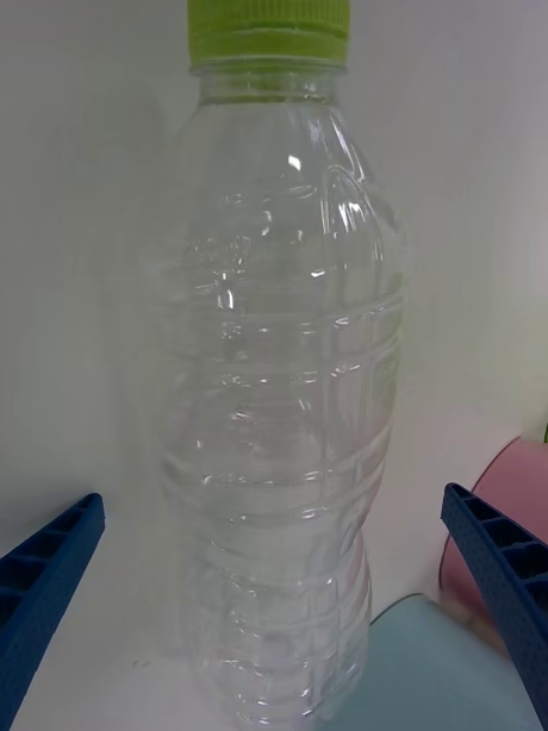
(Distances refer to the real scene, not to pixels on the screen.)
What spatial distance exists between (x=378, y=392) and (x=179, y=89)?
14.9cm

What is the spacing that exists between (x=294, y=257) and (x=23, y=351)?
8.6cm

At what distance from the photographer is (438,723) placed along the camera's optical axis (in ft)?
0.84

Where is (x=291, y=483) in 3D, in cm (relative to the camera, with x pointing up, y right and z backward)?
(-4.9, 0.7, -19.3)

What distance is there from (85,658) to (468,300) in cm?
23.1

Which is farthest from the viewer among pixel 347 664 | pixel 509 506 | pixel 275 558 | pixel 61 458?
pixel 509 506

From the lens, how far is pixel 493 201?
0.23 metres

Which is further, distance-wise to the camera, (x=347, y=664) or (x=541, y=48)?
(x=347, y=664)

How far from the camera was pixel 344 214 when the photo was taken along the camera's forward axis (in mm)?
165

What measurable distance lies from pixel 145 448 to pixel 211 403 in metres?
0.03

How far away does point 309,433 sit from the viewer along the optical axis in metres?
0.19

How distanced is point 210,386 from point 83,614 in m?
0.09

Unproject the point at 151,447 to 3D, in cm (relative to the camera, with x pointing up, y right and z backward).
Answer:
(-2.5, -3.8, -14.5)

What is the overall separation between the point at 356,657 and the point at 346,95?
305 mm

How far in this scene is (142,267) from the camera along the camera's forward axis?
124 millimetres

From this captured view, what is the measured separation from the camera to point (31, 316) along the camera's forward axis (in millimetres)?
110

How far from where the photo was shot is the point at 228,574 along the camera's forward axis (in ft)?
0.61

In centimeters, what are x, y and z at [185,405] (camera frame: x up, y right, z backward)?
(-1.3, -2.8, -14.8)

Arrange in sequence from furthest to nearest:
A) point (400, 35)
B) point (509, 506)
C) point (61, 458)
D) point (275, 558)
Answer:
point (509, 506)
point (275, 558)
point (400, 35)
point (61, 458)

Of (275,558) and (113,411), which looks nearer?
(113,411)

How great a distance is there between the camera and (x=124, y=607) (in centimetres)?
16.0

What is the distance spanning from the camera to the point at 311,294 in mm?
167

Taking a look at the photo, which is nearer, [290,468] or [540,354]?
[290,468]
